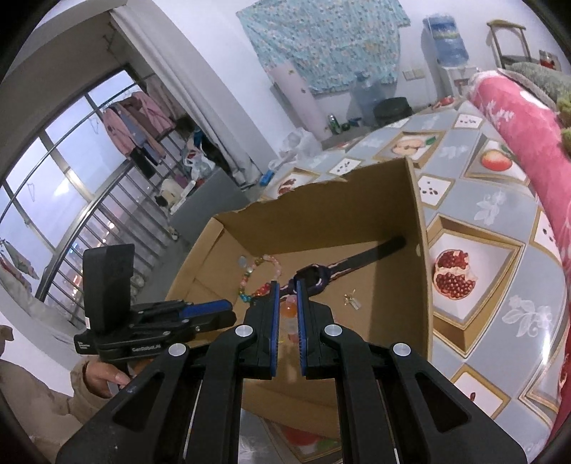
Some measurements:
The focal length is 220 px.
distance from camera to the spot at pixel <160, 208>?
2242 millimeters
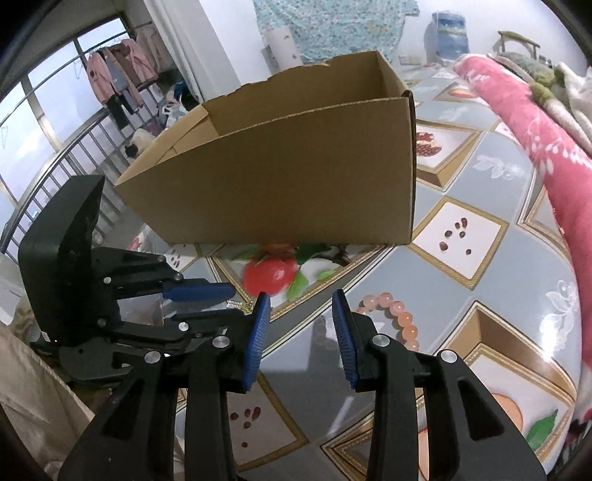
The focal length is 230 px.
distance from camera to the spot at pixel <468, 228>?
142 millimeters
